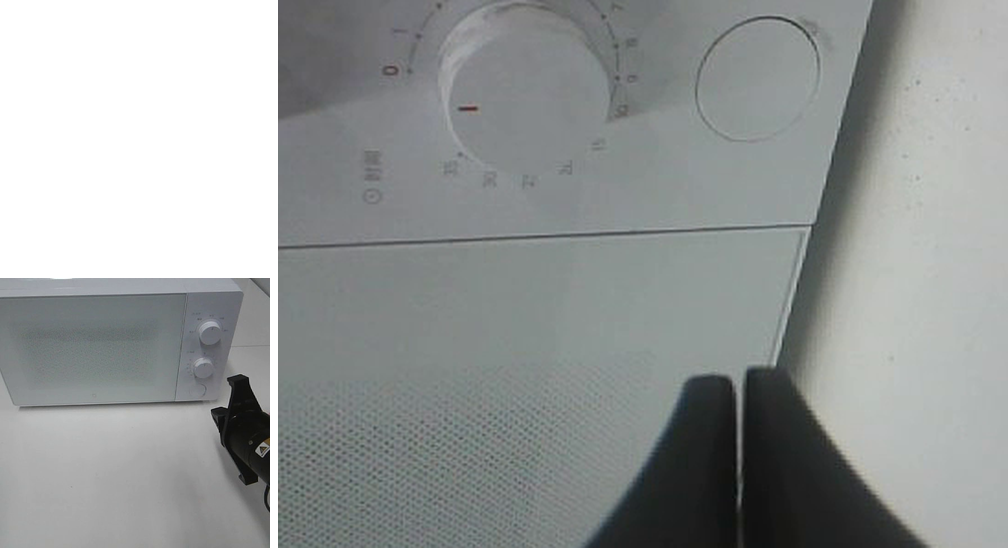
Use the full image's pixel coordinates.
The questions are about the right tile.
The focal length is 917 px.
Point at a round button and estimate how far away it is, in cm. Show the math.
Location: (755, 79)
Edge pixels: (710, 126), (805, 31)
Span in pixels = sqrt((805 - 710)**2 + (126 - 31)**2) = 134 px
True span ~ 3.4 cm
Distance from the camera = focal length * true span / span in pixels = 917 * 3.4 / 134 = 23.3 cm
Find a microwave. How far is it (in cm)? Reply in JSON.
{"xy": [352, 346], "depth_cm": 22.9}
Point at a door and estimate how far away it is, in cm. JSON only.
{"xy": [407, 401], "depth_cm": 24.2}
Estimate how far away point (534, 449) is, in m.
0.265
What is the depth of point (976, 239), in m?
0.214
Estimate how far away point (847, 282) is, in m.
0.267
